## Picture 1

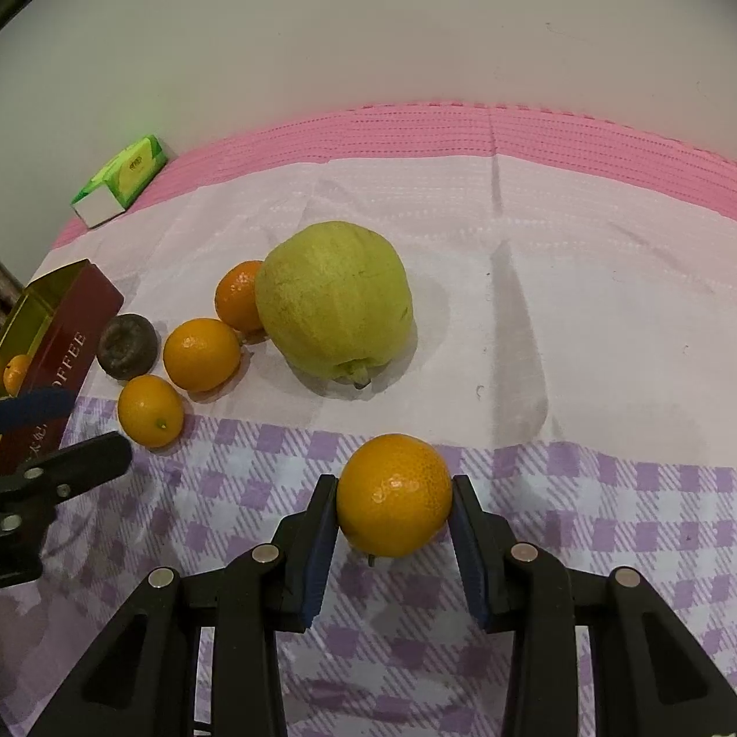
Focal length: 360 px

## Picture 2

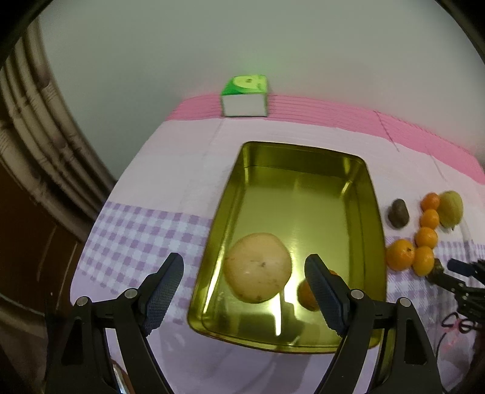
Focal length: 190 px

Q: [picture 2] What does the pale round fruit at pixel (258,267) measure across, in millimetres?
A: about 64mm
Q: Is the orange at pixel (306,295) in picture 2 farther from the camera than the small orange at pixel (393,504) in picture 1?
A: yep
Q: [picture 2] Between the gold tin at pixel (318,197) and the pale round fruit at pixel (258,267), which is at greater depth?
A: the gold tin
